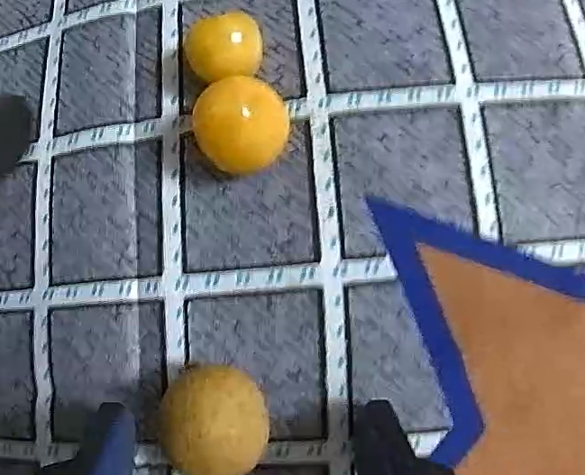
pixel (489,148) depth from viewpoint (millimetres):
133
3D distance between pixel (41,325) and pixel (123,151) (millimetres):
52
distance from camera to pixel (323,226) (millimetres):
134
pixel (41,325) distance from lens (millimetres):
138
